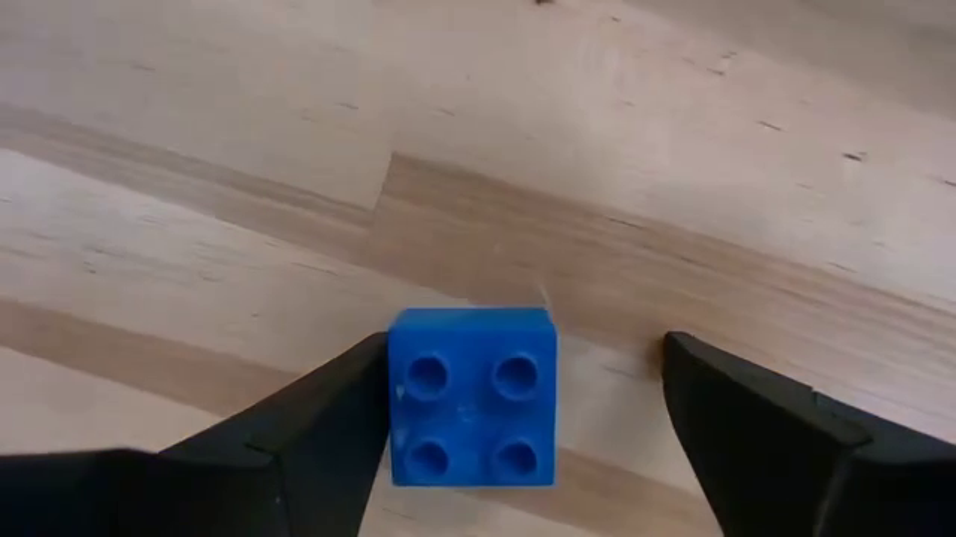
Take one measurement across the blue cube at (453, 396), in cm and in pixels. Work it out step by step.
Actual span ≈ 2.9 cm
Edges: (390, 396), (554, 396)
Apparent span = 554 - 390 = 164 px
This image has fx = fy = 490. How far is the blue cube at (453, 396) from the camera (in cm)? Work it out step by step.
Depth = focal length * actual span / apparent span = 490 * 2.9 / 164 = 8.7 cm
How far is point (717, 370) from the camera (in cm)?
8.4
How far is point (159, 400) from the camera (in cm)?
10.7
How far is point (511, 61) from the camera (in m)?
0.10
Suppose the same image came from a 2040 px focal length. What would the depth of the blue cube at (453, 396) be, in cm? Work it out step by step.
Depth = focal length * actual span / apparent span = 2040 * 2.9 / 164 = 36.1 cm
